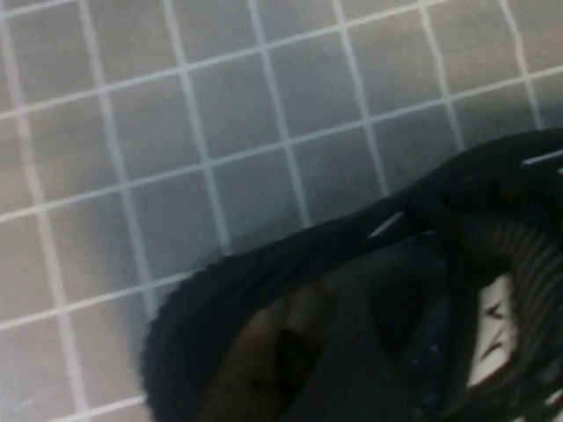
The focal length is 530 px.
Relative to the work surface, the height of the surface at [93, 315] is 0.0 centimeters.
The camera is 24.6 centimeters above the work surface.
